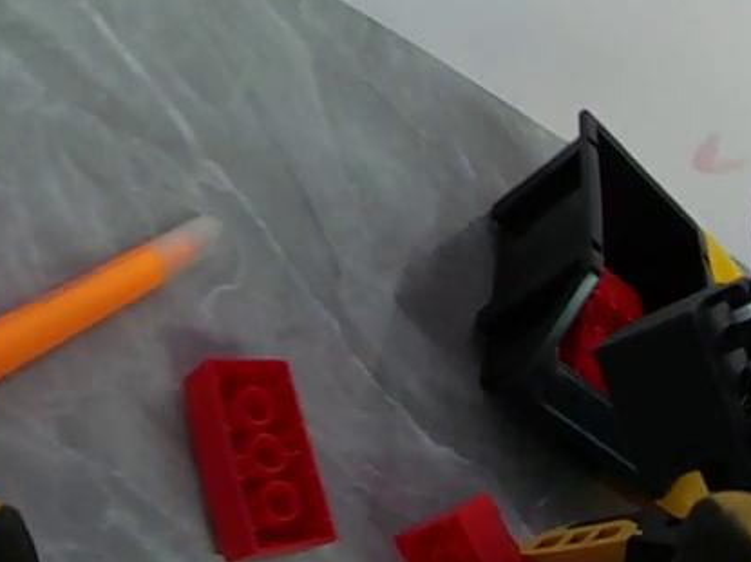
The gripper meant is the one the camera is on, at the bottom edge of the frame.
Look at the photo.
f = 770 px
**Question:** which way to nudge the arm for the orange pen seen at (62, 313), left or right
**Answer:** left

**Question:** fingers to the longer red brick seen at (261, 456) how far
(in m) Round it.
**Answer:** ~0.15 meters

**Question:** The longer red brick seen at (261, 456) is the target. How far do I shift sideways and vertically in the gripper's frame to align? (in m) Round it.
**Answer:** left 0.03 meters; down 0.10 meters

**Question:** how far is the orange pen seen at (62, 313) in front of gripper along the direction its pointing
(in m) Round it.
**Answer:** ~0.12 meters

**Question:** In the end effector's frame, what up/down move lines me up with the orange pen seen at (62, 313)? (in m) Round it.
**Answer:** down 0.05 meters

